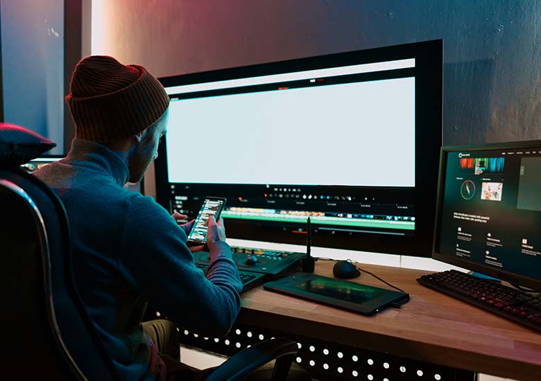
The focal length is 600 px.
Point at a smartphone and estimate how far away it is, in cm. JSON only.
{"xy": [203, 219], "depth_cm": 163.7}
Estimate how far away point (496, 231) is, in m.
1.37
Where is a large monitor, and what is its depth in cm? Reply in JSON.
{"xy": [311, 148], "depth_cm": 171.1}
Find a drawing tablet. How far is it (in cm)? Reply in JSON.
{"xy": [338, 292], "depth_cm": 139.6}
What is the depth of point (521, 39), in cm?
159.5
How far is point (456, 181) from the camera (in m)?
1.48
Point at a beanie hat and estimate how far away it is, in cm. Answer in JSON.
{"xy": [114, 99], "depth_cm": 121.6}
